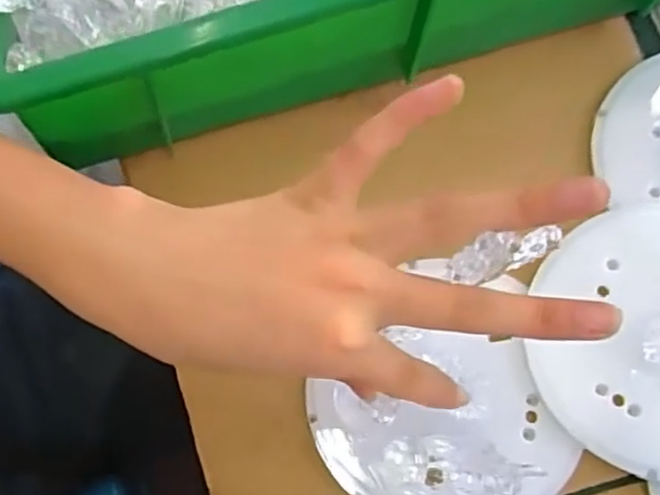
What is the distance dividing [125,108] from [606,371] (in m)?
0.255

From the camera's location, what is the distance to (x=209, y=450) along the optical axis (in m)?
0.305

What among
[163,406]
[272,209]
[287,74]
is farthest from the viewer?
[163,406]

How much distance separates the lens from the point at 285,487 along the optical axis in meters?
0.301

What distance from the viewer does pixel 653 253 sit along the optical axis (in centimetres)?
34.9

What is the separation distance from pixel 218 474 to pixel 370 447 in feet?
0.241

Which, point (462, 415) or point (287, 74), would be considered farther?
point (287, 74)

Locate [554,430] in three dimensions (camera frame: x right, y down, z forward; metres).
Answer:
(0.104, 0.088, 0.317)

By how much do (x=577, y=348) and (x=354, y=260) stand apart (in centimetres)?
15.6

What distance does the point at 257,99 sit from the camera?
14.07 inches

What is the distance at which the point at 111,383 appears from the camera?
491mm

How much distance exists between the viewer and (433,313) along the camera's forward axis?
227 millimetres

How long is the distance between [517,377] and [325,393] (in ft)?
0.304

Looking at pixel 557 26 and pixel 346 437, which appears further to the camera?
pixel 557 26

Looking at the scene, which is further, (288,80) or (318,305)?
(288,80)

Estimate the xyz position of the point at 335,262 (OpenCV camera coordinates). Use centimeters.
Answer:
(0.1, 0.6, 22.1)

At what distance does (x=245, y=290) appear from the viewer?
0.711ft

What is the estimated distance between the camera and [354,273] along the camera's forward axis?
0.724ft

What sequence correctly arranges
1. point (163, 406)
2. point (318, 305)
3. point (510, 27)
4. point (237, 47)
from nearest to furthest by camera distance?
point (318, 305), point (237, 47), point (510, 27), point (163, 406)

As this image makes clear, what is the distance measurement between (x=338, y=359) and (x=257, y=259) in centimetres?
4.2

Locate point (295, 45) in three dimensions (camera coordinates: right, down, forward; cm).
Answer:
(-1.7, -8.7, 31.3)

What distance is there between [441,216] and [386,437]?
0.426 feet

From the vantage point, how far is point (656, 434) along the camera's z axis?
1.028 feet
